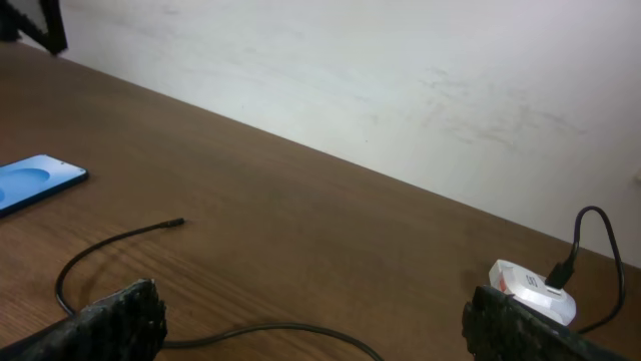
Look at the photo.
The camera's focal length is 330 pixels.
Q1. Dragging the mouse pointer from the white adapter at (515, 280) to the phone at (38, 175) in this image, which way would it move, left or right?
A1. Left.

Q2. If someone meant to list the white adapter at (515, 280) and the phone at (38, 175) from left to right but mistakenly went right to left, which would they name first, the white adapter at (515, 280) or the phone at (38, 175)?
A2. The white adapter.

